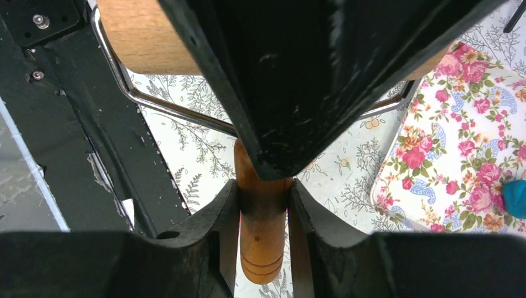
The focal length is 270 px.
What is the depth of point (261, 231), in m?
0.14
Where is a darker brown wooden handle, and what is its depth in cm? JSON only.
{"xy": [263, 200], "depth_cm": 12.6}
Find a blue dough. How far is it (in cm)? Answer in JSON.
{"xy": [513, 189], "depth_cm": 29.7}
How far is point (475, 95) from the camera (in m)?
0.31
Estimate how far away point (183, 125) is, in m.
0.29
